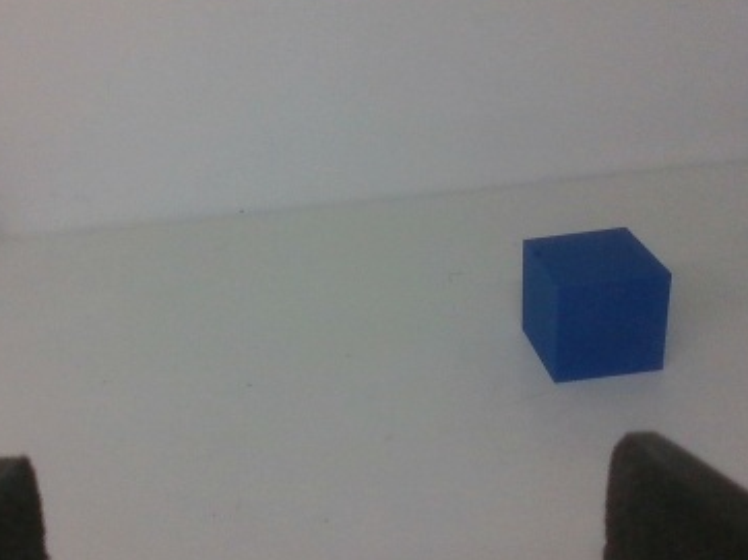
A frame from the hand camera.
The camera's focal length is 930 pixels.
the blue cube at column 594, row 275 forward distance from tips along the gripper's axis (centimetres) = 29.2
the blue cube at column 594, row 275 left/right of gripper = right
